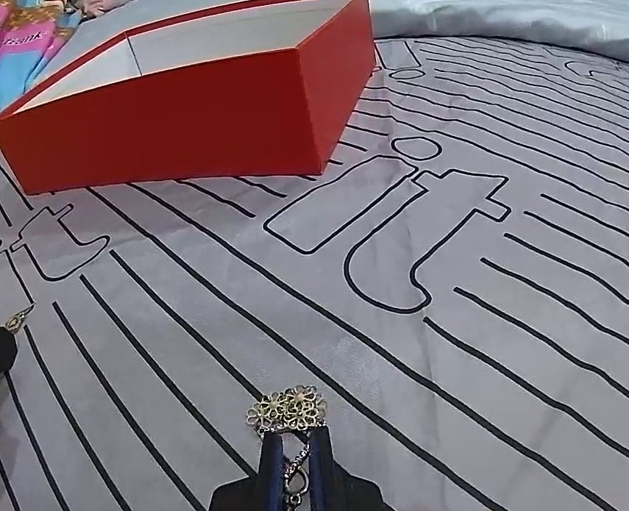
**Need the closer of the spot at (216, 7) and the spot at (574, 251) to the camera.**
the spot at (574, 251)

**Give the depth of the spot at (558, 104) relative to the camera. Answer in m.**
0.258 m

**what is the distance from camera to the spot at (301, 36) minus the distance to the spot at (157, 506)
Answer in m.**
0.232 m

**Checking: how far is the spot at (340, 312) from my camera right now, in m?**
0.157 m

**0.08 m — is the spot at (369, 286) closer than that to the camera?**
no

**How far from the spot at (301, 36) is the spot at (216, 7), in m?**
0.078 m

